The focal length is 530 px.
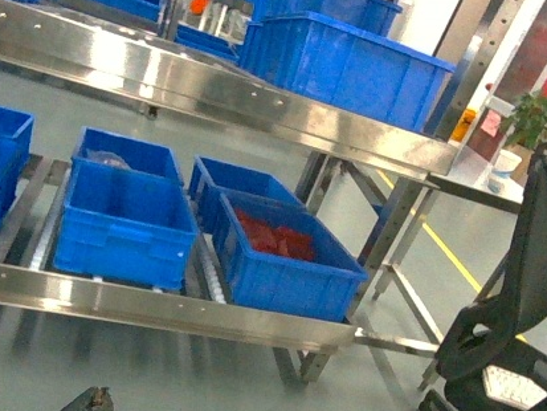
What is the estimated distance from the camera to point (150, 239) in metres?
1.310

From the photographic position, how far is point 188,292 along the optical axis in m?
1.429

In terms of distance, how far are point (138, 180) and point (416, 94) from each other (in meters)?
0.912

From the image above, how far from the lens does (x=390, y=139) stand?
123.5 cm

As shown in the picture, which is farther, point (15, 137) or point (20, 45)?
point (15, 137)

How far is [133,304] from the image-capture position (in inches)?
51.10

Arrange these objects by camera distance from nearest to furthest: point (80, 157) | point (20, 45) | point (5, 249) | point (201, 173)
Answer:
1. point (20, 45)
2. point (5, 249)
3. point (80, 157)
4. point (201, 173)

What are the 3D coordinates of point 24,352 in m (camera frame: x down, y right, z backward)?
(0.417, -0.709, -1.445)

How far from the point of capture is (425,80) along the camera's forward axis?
123.1 centimetres

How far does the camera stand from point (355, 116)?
118.9 cm

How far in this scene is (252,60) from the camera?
1.493m

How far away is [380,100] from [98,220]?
0.716 m

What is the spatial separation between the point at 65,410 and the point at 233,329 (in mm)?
1346

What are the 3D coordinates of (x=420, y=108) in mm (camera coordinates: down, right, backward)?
(-221, 337, -1254)

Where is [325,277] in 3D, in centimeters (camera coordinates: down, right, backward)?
(19.9, 14.1, -143.9)

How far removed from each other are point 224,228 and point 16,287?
633 millimetres

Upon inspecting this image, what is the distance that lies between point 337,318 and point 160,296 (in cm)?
51.4

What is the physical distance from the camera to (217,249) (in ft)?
5.443

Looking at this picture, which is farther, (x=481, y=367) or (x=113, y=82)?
(x=481, y=367)

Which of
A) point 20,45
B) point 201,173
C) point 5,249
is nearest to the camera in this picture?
point 20,45

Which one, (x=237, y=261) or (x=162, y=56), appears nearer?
(x=162, y=56)

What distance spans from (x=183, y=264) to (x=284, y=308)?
1.007 feet

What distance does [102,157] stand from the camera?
194.3 centimetres
